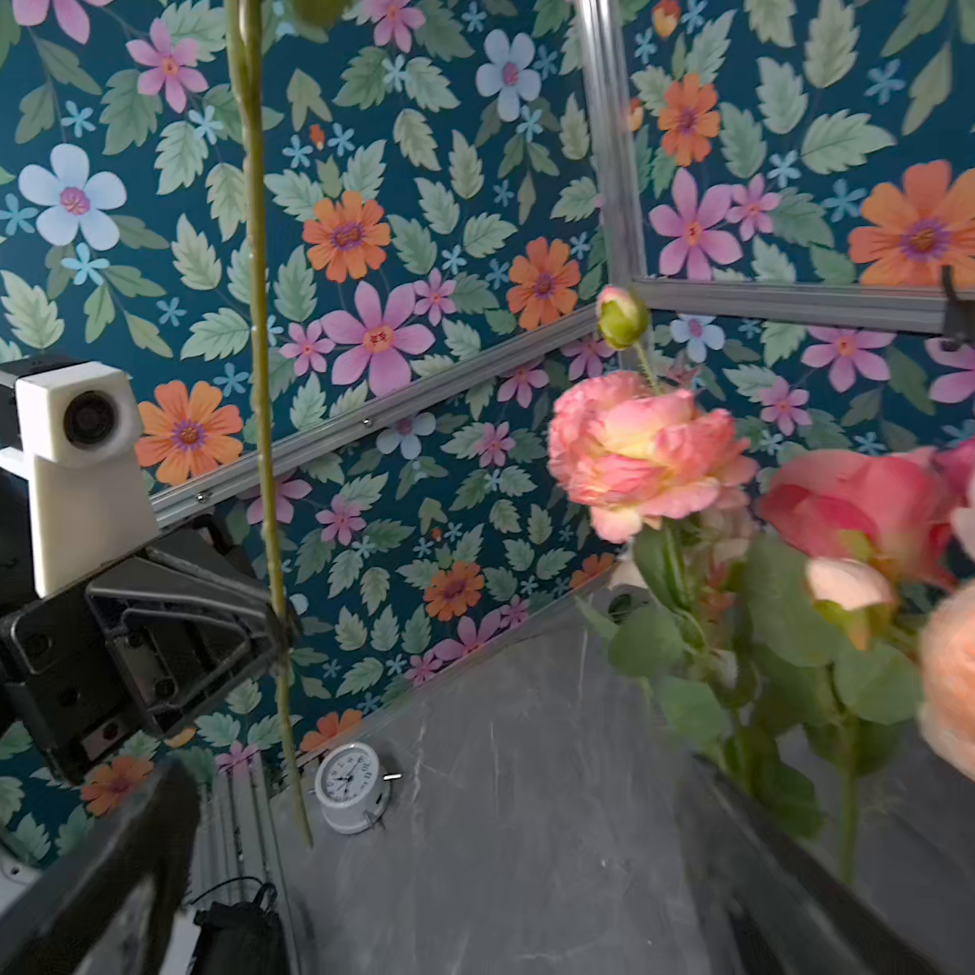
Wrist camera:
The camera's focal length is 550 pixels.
Which direction, right or left, gets the small white clock over to the pink rose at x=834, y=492? Right.
Which way, up or down in the image, would the pink rose have to slide to end up at the small white clock? Down.
The small white clock wider than 18 centimeters? No.
